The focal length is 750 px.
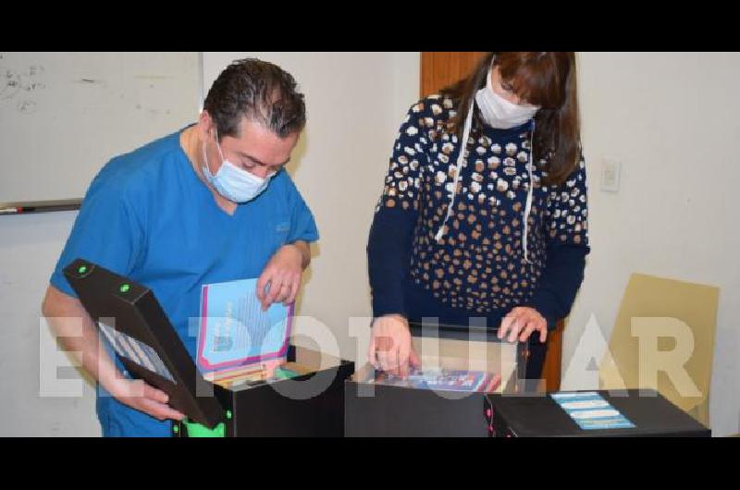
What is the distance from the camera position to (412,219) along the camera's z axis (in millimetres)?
1426

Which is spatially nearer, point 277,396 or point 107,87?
point 277,396

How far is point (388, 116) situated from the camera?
3.15m

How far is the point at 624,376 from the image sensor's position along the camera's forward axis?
234 centimetres

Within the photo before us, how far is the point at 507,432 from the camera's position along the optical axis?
2.91ft

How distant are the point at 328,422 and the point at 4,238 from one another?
1471mm

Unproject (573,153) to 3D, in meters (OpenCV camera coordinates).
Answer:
(0.39, -0.17, 1.43)

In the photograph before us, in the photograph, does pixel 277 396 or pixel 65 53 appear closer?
pixel 277 396

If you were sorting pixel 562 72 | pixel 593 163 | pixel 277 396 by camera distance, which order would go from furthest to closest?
pixel 593 163 → pixel 562 72 → pixel 277 396

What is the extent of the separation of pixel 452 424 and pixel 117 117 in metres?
1.66

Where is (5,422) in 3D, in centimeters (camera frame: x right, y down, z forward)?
(-107, 52, 221)

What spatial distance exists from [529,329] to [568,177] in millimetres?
347

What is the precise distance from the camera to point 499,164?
4.74ft

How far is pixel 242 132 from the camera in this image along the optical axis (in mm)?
1175

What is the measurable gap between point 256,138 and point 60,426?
157 cm

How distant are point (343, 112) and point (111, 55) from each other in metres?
0.98

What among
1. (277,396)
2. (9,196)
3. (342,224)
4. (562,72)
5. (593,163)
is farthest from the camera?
(342,224)

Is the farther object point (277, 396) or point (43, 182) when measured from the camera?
point (43, 182)

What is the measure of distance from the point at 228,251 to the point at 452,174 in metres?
0.45

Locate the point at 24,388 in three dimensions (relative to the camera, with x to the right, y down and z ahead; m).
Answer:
(-1.03, 0.43, 2.23)

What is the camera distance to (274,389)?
102 centimetres

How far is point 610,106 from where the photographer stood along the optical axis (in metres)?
2.43

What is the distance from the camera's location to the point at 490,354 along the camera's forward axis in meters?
1.20
